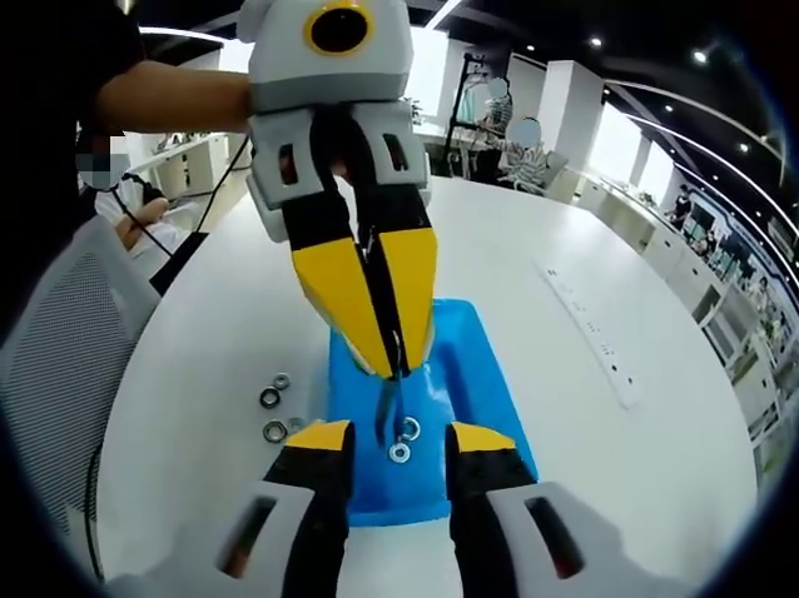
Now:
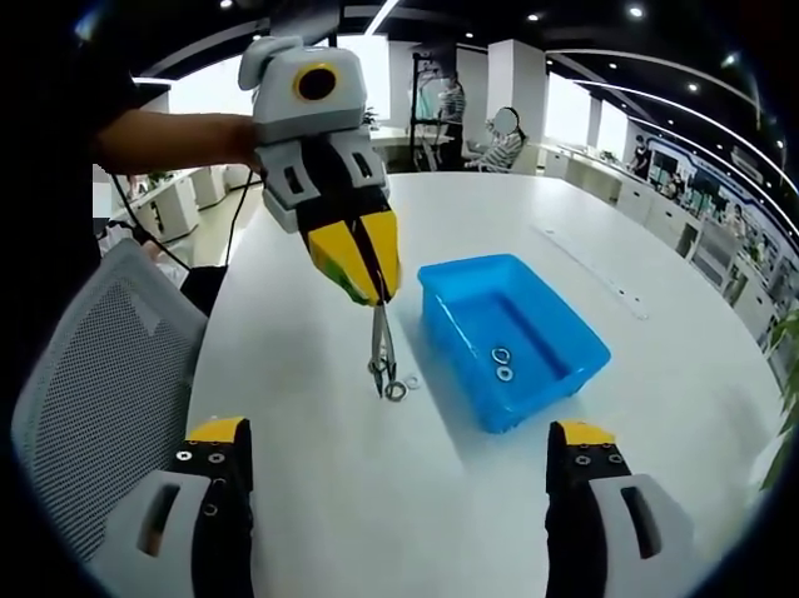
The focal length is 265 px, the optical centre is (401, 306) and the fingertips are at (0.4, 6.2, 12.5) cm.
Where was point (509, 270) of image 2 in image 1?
[462, 321]
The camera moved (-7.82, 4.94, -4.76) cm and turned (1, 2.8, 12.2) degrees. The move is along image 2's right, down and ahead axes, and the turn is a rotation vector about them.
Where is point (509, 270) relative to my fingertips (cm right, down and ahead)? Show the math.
Same point in image 1: (462, 321)
Lens distortion: too large to triangulate
Depth by eye ~ 28.9 cm
Right of the camera ~ 12.5 cm
Down from the camera ~ -4.1 cm
Offset = (right, down, depth) - fingertips = (12.5, -4.1, 28.9) - (0.4, 6.2, 12.5) = (12.1, -10.3, 16.4) cm
Would closing now pinch that exact spot? no
